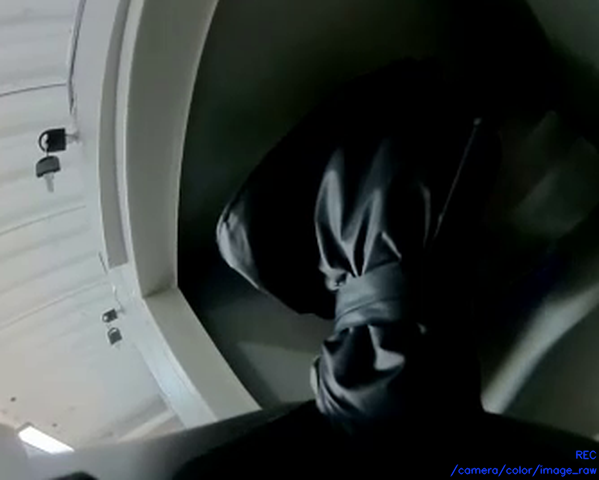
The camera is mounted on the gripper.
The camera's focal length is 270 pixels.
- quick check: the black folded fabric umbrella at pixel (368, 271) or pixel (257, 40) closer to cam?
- the black folded fabric umbrella at pixel (368, 271)
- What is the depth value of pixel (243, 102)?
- 5.7 inches
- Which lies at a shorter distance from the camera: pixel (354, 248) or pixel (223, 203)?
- pixel (354, 248)
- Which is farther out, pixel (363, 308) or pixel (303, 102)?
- pixel (303, 102)
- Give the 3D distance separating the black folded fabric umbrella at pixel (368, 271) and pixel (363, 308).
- 0.5 inches
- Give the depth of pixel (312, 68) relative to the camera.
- 5.9 inches
